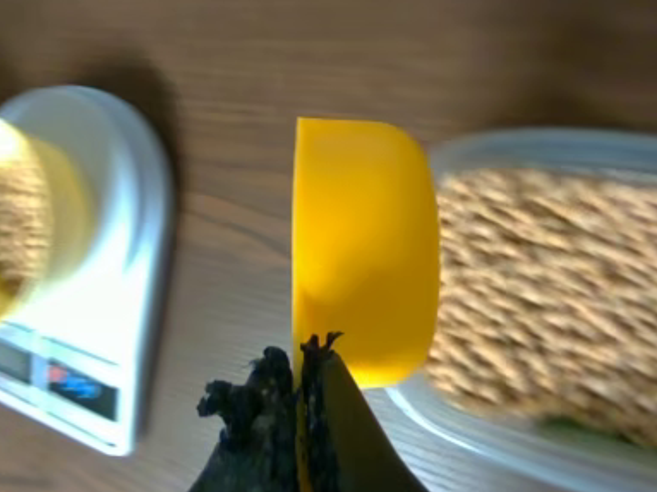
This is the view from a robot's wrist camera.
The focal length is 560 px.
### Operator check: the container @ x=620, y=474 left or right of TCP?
right

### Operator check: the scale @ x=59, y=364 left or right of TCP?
left

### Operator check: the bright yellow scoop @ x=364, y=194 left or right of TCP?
right

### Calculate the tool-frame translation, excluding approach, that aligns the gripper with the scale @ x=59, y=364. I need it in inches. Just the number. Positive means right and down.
-5.7, 6.8

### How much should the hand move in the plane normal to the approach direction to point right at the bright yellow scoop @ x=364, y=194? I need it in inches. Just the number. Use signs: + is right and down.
0.7, -1.0

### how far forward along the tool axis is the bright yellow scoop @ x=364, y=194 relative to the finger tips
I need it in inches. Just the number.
1.3

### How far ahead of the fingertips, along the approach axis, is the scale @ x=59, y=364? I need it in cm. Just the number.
20.8

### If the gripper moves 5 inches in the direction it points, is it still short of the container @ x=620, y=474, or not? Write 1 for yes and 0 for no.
0

